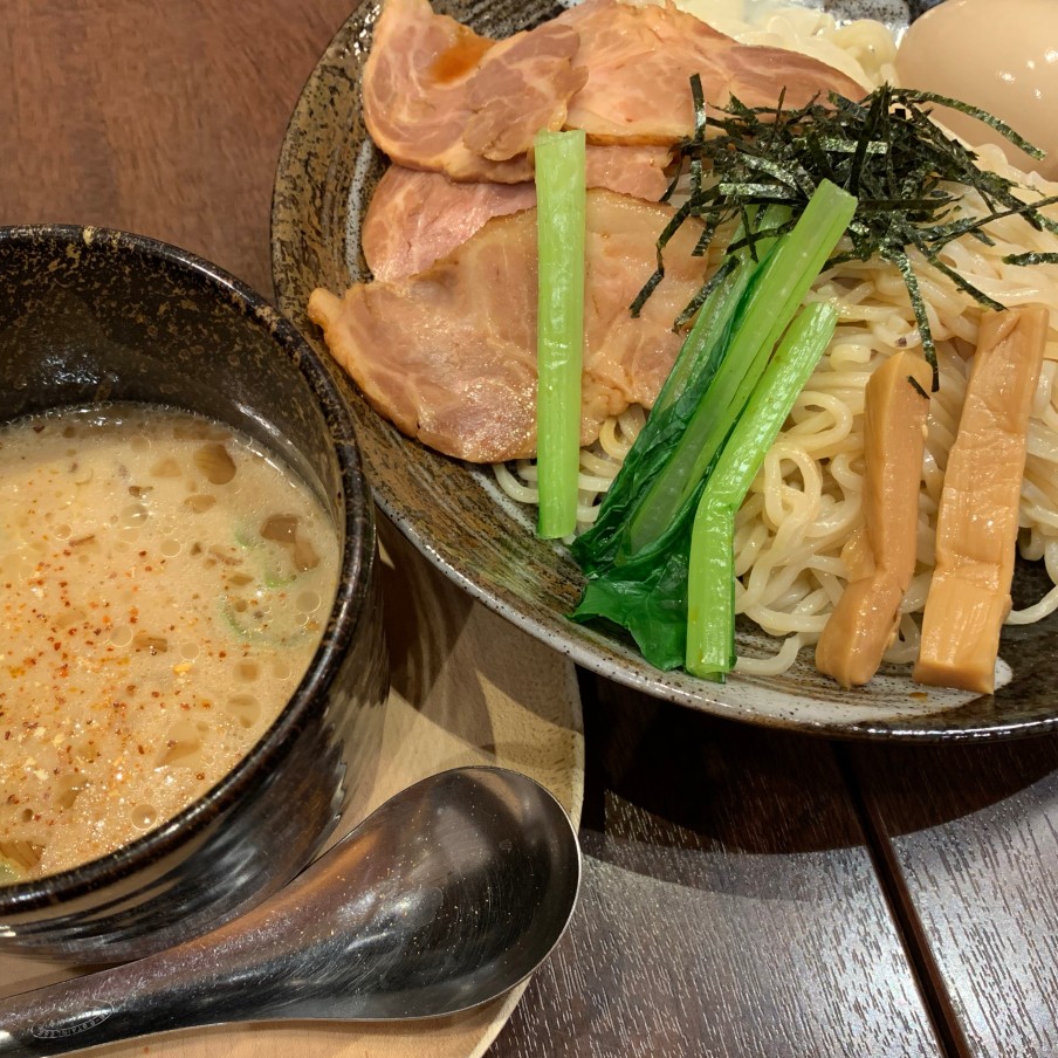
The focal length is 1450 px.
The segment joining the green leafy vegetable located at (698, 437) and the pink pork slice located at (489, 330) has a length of 5 cm.
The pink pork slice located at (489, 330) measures 4 cm across.
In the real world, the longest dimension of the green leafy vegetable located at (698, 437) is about 9 cm.
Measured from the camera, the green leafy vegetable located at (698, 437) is 26 cm away.
